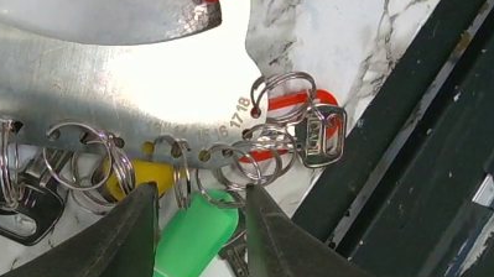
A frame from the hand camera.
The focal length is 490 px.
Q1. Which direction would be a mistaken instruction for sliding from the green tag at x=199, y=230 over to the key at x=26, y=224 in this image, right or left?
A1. right

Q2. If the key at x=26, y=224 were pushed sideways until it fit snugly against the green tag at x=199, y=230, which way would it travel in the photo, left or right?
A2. right

